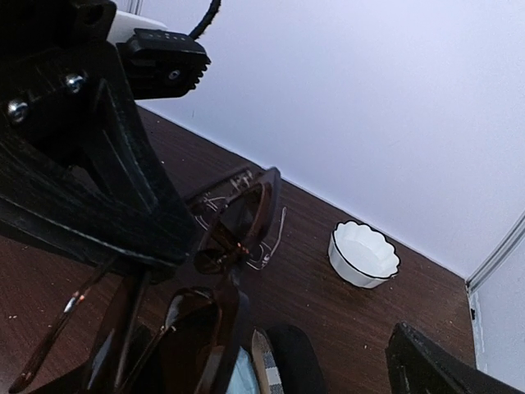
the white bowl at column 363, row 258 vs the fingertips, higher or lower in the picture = higher
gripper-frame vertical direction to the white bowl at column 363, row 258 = down
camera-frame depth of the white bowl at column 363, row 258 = 48.9 cm
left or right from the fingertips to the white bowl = right
